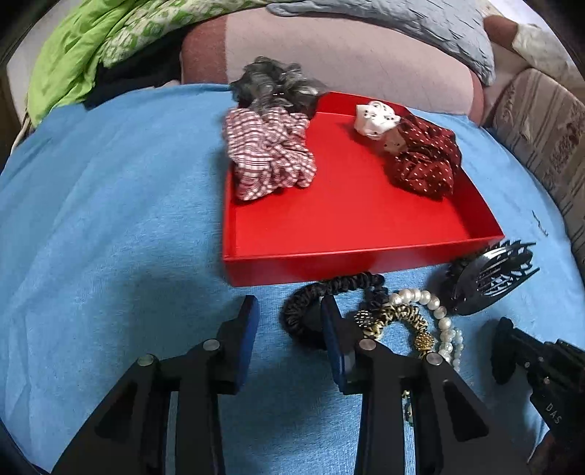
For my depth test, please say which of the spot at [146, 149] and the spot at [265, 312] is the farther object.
the spot at [146, 149]
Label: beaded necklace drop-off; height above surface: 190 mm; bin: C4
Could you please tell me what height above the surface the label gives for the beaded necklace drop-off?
190 mm
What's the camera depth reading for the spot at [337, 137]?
0.232 m
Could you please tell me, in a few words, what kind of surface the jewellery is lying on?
A blue fabric surface
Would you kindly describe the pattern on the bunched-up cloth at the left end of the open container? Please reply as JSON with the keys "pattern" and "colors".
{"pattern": "checked", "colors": ["pink", "dark brown"]}
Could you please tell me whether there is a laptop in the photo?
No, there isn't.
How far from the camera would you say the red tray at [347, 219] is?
0.167 m
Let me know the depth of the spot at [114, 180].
0.168 m
